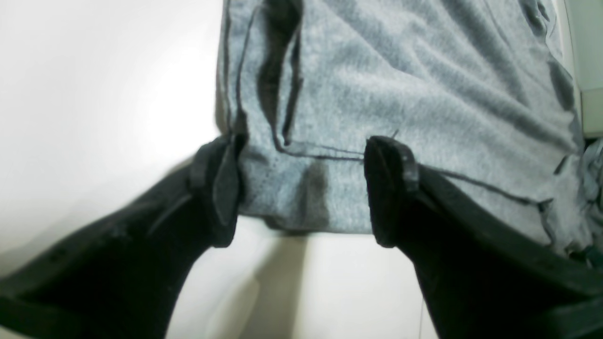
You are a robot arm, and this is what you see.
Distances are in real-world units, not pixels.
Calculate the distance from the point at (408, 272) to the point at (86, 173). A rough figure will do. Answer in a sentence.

I get 8 in.

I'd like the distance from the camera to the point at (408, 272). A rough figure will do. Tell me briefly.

About 8 in from the camera.

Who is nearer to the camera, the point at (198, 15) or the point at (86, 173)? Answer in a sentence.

The nearer one is the point at (86, 173).

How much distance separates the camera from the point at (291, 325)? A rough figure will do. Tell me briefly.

Somewhere near 5 in.

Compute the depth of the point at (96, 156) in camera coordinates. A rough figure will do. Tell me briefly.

Roughly 4 in.

